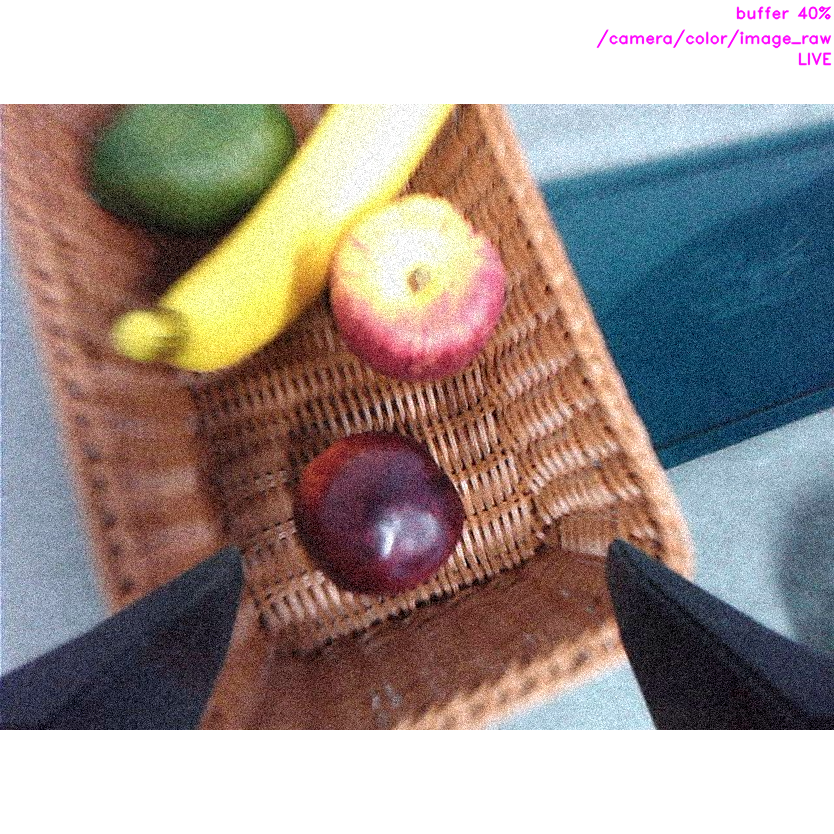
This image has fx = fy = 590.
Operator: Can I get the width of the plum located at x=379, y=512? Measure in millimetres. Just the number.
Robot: 55
